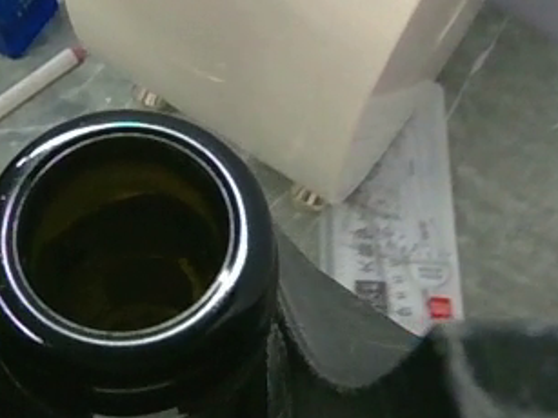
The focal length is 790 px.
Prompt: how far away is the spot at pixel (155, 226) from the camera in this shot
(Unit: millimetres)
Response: The distance between the lens and the spot at pixel (155, 226) is 124 mm.

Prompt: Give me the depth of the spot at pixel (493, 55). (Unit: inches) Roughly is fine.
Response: Relative to the camera, the spot at pixel (493, 55) sits at a depth of 22 in.

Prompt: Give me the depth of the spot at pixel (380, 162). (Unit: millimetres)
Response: In camera coordinates, the spot at pixel (380, 162) has a depth of 518 mm.

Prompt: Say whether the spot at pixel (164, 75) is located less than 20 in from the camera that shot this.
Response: yes

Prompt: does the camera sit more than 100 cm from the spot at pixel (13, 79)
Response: no

